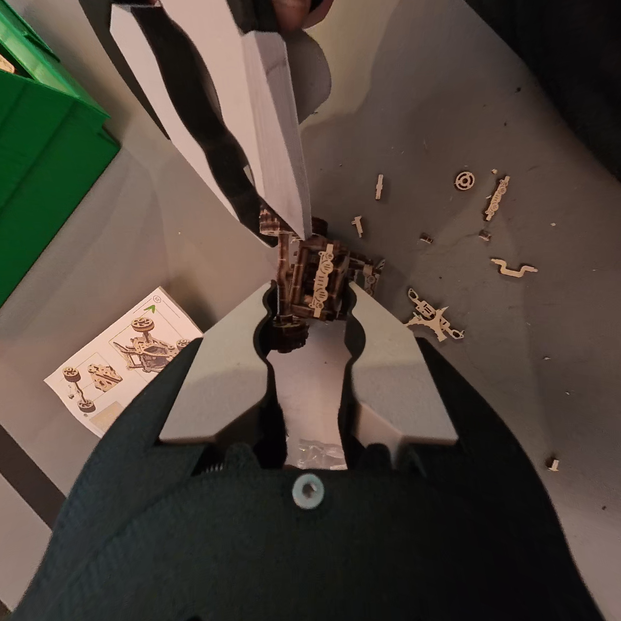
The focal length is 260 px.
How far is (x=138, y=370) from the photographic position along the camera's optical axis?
9.14 inches

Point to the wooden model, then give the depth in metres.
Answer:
(319, 278), 0.113 metres

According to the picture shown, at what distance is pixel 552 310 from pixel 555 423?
9.1 cm

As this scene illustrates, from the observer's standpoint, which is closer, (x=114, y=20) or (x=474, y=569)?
(x=474, y=569)

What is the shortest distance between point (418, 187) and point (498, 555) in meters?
0.215

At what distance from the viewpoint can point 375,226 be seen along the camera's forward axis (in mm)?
208

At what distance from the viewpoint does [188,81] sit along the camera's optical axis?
10.5 cm

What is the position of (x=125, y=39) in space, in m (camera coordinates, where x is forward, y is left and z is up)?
(0.099, 0.070, 0.103)

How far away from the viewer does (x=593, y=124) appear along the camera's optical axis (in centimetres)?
17.1

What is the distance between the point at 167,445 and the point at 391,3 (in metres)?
0.299

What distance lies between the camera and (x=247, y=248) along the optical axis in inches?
8.85

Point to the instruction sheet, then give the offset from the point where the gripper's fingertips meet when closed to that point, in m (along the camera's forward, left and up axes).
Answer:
(124, 359), offset (0.078, 0.164, -0.059)

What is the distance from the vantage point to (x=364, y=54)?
0.195 meters

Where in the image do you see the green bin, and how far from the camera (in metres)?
[40,141], 0.179 metres

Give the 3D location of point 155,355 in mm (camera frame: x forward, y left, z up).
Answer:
(226, 135, -39)

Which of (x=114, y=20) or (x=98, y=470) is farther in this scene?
(x=114, y=20)

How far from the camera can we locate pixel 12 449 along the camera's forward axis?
28.5 cm

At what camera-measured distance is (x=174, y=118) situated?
0.109 meters

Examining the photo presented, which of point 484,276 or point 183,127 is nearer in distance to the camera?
point 183,127

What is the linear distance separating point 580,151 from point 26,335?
0.505m
